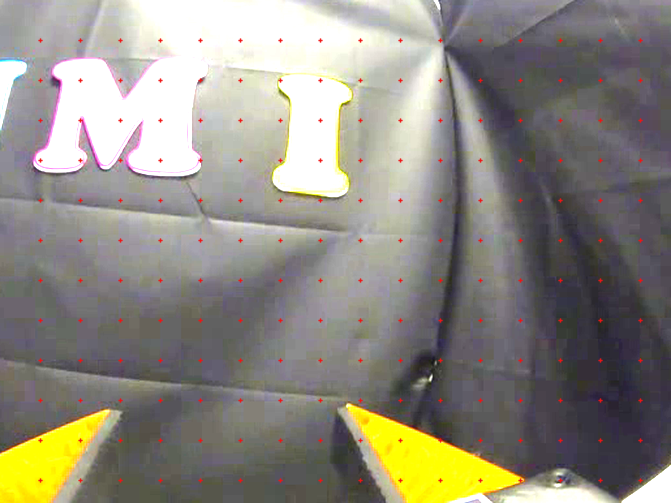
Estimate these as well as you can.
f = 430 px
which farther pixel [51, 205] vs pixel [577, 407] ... pixel [51, 205]
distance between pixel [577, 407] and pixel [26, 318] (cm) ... 104
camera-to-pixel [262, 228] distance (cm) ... 83
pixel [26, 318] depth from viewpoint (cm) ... 67
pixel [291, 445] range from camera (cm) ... 78
